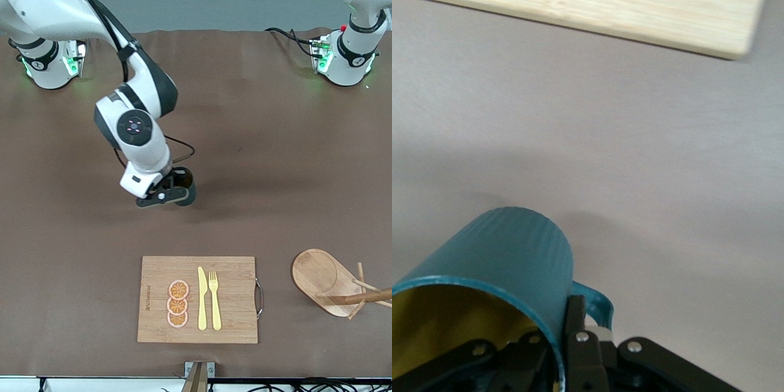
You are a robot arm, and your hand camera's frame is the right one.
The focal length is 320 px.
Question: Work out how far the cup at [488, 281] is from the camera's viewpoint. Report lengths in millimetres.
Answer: About 113 millimetres

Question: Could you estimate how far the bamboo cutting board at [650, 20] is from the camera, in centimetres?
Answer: About 22.8 centimetres

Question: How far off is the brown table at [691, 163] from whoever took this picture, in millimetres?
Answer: About 253 millimetres

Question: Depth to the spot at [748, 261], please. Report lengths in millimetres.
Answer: About 263 millimetres

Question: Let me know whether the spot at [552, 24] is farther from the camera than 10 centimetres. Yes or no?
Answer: Yes

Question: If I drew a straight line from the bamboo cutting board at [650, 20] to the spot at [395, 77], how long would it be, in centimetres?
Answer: About 20.6 centimetres

